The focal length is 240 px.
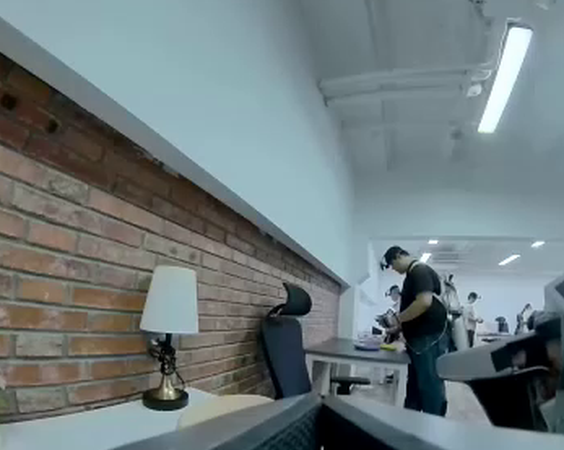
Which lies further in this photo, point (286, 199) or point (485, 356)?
point (286, 199)

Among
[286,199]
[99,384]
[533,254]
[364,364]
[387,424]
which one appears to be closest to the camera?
[387,424]

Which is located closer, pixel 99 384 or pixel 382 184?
pixel 99 384

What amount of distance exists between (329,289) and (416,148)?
2255 mm

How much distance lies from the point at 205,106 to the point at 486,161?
3.822 metres

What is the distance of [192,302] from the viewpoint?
65.3 cm

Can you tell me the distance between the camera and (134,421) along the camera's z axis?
1.376 feet

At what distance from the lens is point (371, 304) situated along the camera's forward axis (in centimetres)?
355.2

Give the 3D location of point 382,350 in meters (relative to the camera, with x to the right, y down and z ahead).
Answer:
(0.930, 1.145, 1.954)

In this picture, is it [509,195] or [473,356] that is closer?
[473,356]

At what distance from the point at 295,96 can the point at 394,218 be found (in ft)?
7.639

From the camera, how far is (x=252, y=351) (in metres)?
1.124

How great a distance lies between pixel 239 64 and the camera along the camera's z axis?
36.98 inches

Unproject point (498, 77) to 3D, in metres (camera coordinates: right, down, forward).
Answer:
(1.666, -1.301, 1.466)

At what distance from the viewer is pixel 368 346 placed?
1965mm

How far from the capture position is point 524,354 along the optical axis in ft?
0.419

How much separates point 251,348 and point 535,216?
3.804 meters

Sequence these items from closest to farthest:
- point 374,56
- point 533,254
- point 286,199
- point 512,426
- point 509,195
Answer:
1. point 512,426
2. point 286,199
3. point 374,56
4. point 509,195
5. point 533,254

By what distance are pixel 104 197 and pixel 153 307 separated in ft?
1.033

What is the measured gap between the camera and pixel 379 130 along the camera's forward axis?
9.197ft

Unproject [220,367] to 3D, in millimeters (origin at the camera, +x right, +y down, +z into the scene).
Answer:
(-269, 577, 895)

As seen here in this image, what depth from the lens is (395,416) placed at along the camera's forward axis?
0.067 m

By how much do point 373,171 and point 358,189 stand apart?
371mm
